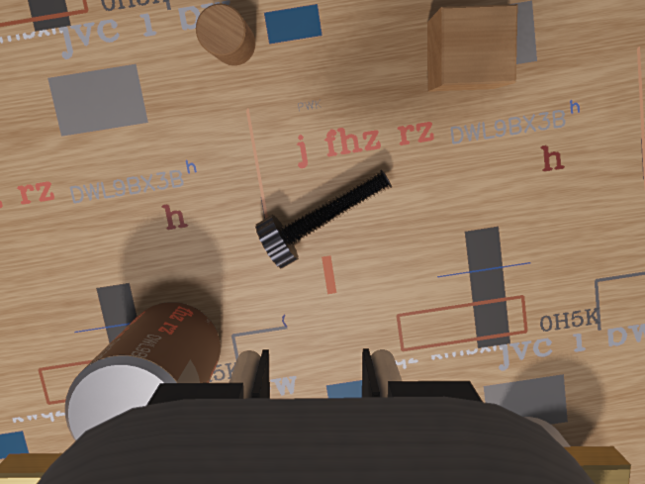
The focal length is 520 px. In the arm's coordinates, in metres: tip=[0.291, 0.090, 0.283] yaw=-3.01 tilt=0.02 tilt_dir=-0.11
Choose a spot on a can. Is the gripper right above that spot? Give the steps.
Can: pixel (143, 363)
Spot straight below the gripper: (321, 220)
Gap right in the picture ≈ -0.104 m
Gap up in the picture ≈ -0.072 m
Picture right, in the arm's axes = (cos(yaw), sin(yaw)) = (cos(-3.01), sin(-3.01)) = (-0.991, -0.131)
Picture up, in the arm's axes = (-sin(yaw), cos(yaw)) = (0.131, -0.991)
Move = gap right × picture right + gap up × picture up = -0.104 × (-0.991, -0.131) + (-0.072) × (0.131, -0.991) = (0.094, 0.085) m
Goal = tip + move = (0.291, 0.090) + (0.094, 0.085) = (0.385, 0.175) m
Length of the move = √(0.094² + 0.085²) = 0.127 m
Lined up (within 0.02 m)? 0.127 ≥ 0.02, so no
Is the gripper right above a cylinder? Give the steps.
Cylinder: pixel (225, 35)
Spot straight below the gripper: (321, 220)
Gap right in the picture ≈ -0.060 m
Gap up in the picture ≈ 0.124 m
Picture right, in the arm's axes = (cos(yaw), sin(yaw)) = (cos(-3.01), sin(-3.01)) = (-0.991, -0.131)
Picture up, in the arm's axes = (-sin(yaw), cos(yaw)) = (0.131, -0.991)
Move = gap right × picture right + gap up × picture up = -0.060 × (-0.991, -0.131) + 0.124 × (0.131, -0.991) = (0.076, -0.115) m
Goal = tip + move = (0.291, 0.090) + (0.076, -0.115) = (0.367, -0.025) m
Length of the move = √(0.076² + (-0.115)²) = 0.138 m
Lined up (within 0.02 m)? 0.138 ≥ 0.02, so no
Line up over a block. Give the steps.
Block: pixel (472, 48)
Spot straight below the gripper: (321, 220)
Gap right in the picture ≈ 0.098 m
Gap up in the picture ≈ 0.116 m
Picture right, in the arm's axes = (cos(yaw), sin(yaw)) = (cos(-3.01), sin(-3.01)) = (-0.991, -0.131)
Picture up, in the arm's axes = (-sin(yaw), cos(yaw)) = (0.131, -0.991)
Move = gap right × picture right + gap up × picture up = 0.098 × (-0.991, -0.131) + 0.116 × (0.131, -0.991) = (-0.082, -0.128) m
Goal = tip + move = (0.291, 0.090) + (-0.082, -0.128) = (0.209, -0.038) m
Length of the move = √((-0.082)² + (-0.128)²) = 0.152 m
Lined up before moving (within 0.02 m)? 0.152 ≥ 0.02, so no
